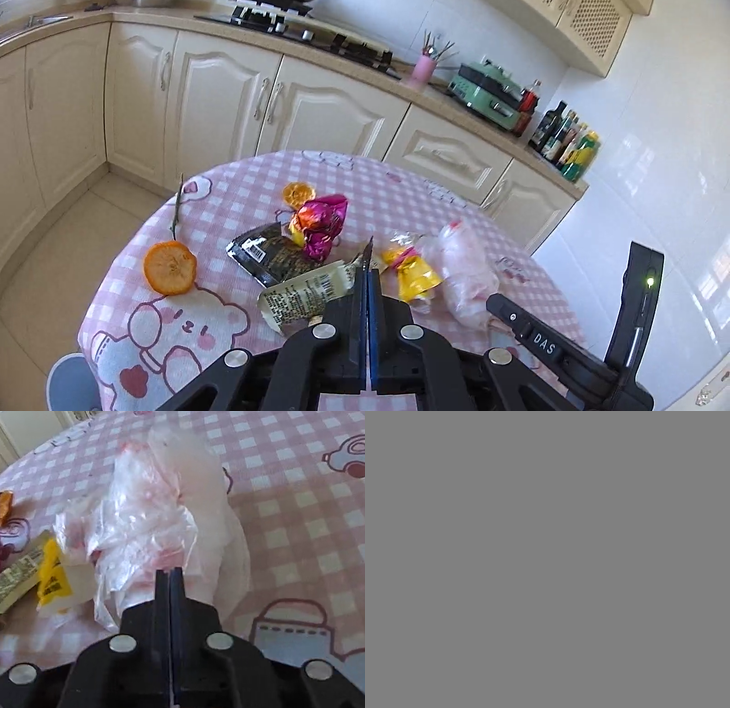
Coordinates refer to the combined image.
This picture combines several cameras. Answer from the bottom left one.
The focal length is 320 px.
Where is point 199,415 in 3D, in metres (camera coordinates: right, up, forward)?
(0.017, 0.133, 0.276)

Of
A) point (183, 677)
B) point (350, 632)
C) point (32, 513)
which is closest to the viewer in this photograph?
point (183, 677)

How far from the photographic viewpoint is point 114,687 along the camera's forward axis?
0.072 meters

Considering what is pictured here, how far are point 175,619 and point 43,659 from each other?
0.113m

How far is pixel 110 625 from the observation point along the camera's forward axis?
5.59 inches

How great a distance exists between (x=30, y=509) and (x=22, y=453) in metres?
0.846

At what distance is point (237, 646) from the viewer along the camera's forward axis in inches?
3.27

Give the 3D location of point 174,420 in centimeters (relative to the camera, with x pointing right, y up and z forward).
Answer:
(-0.7, 13.0, 28.2)

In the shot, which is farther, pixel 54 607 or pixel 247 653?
pixel 54 607

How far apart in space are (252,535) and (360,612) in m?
0.077

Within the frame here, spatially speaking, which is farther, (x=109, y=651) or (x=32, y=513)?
(x=32, y=513)

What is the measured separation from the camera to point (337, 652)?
0.424 feet

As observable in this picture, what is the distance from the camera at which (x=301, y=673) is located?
74 millimetres

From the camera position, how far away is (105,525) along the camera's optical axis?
0.153 metres

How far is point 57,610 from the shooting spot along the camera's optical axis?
166 millimetres

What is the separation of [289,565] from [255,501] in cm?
5.3

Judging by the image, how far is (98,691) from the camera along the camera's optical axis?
0.218 feet
